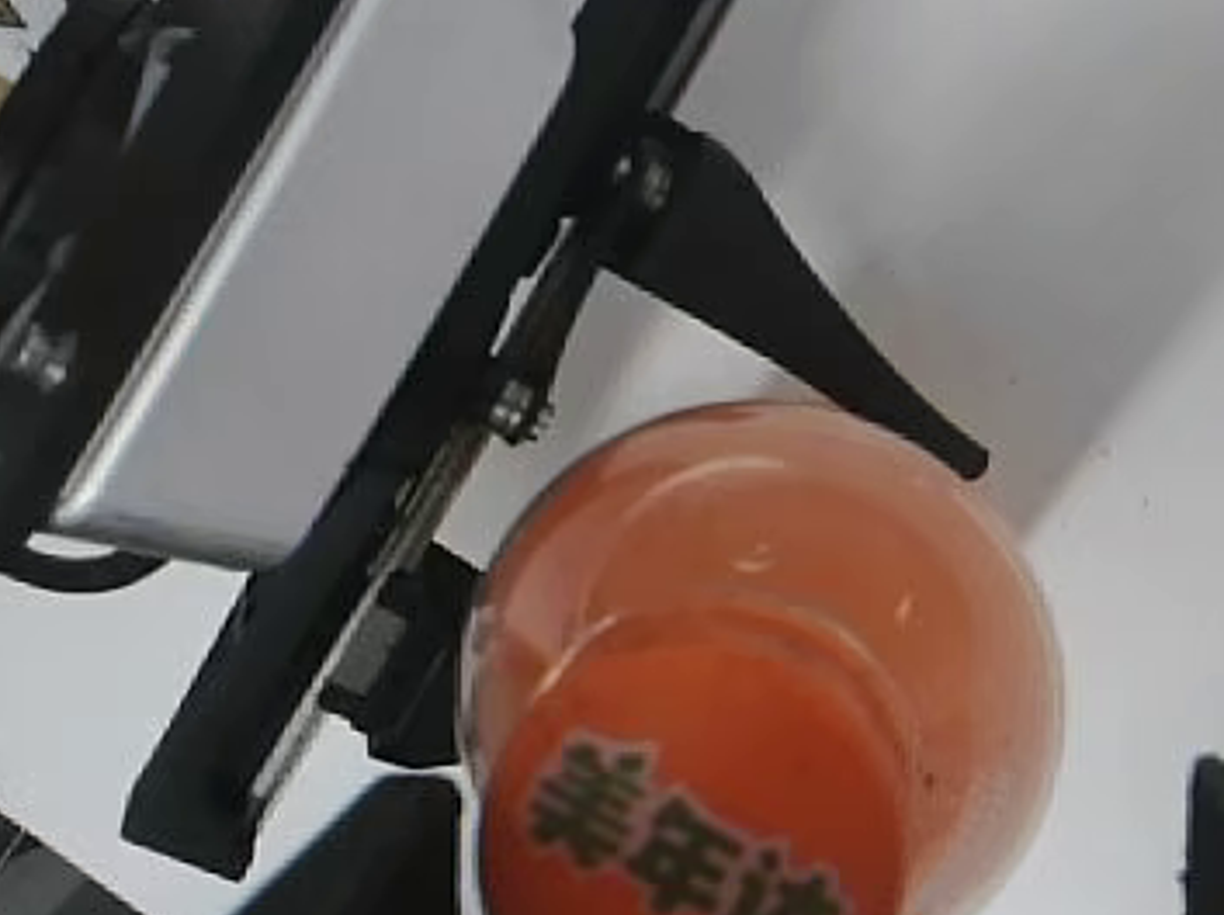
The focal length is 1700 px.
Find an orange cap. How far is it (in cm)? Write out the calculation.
Pixel: (688, 840)
Opposite edges: (480, 850), (903, 850)
Apparent size = 903 - 480 = 423 px
True size ~ 2.7 cm
Depth = focal length * true size / apparent size = 1700 * 2.7 / 423 = 10.9 cm
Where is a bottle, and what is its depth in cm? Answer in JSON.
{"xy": [764, 674], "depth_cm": 10.8}
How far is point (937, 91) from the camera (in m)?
0.34
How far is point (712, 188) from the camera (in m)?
0.25
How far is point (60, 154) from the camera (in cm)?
21.4
